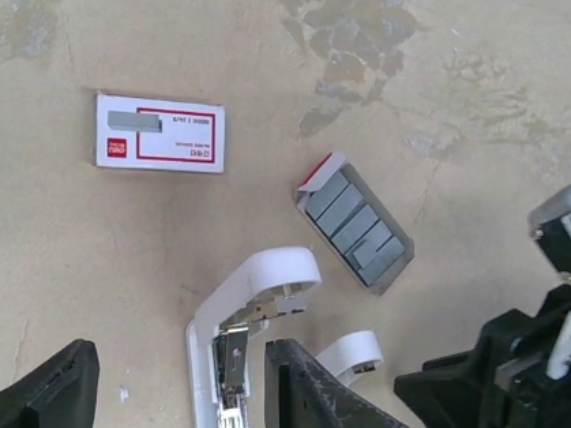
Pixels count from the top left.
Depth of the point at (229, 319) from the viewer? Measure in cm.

That's 26.4 cm.

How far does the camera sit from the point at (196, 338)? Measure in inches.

Around 12.2 in.

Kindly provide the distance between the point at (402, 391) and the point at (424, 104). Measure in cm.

Around 18.5 cm, point to point.

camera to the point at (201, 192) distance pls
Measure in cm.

It's 32.8 cm away.

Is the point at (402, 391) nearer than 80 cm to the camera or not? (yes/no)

Yes

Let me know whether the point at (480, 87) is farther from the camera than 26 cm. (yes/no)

Yes

